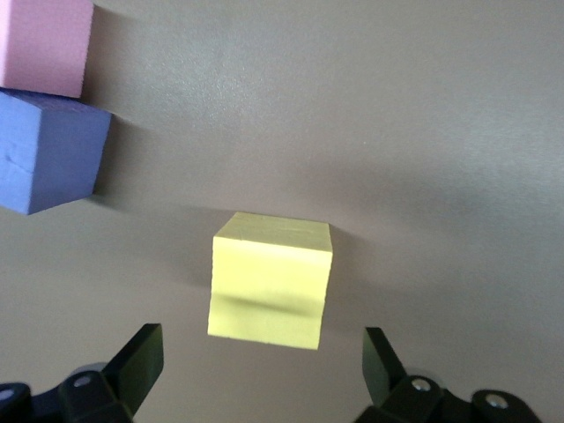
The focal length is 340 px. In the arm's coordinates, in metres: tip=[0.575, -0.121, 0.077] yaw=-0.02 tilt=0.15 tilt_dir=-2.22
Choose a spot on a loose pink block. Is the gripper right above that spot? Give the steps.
Loose pink block: at (44, 44)
Spot straight below the gripper: (270, 317)
Error right in the image: about -0.125 m
Error up in the image: about 0.152 m
Image right, in the arm's axes = (cos(yaw), sin(yaw)) = (cos(-0.02), sin(-0.02)) = (1.000, -0.020)
Image up, in the arm's axes = (-sin(yaw), cos(yaw)) = (0.020, 1.000)
Move = error right * image right + error up * image up = -0.125 * (1.000, -0.020) + 0.152 * (0.020, 1.000) = (-0.122, 0.154) m
New position = tip + move = (0.575, -0.121) + (-0.122, 0.154) = (0.453, 0.033) m
Distance to move = sqrt((-0.122)^2 + 0.154^2) = 0.196 m
Lined up (within 0.02 m)? 0.196 >= 0.02, so no
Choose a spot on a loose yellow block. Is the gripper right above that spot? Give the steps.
Loose yellow block: at (270, 280)
Spot straight below the gripper: (270, 317)
Error right in the image: about 0.002 m
Error up in the image: about 0.022 m
Image right, in the arm's axes = (cos(yaw), sin(yaw)) = (cos(-0.02), sin(-0.02)) = (1.000, -0.020)
Image up, in the arm's axes = (-sin(yaw), cos(yaw)) = (0.020, 1.000)
Move = error right * image right + error up * image up = 0.002 * (1.000, -0.020) + 0.022 * (0.020, 1.000) = (0.002, 0.022) m
New position = tip + move = (0.575, -0.121) + (0.002, 0.022) = (0.577, -0.099) m
Distance to move = sqrt(0.002^2 + 0.022^2) = 0.022 m
Lined up (within 0.02 m)? 0.022 >= 0.02, so no
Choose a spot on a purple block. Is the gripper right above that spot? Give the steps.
Purple block: at (48, 149)
Spot straight below the gripper: (270, 317)
Error right in the image: about -0.121 m
Error up in the image: about 0.095 m
Image right, in the arm's axes = (cos(yaw), sin(yaw)) = (cos(-0.02), sin(-0.02)) = (1.000, -0.020)
Image up, in the arm's axes = (-sin(yaw), cos(yaw)) = (0.020, 1.000)
Move = error right * image right + error up * image up = -0.121 * (1.000, -0.020) + 0.095 * (0.020, 1.000) = (-0.119, 0.097) m
New position = tip + move = (0.575, -0.121) + (-0.119, 0.097) = (0.456, -0.024) m
Distance to move = sqrt((-0.119)^2 + 0.097^2) = 0.154 m
Lined up (within 0.02 m)? 0.154 >= 0.02, so no
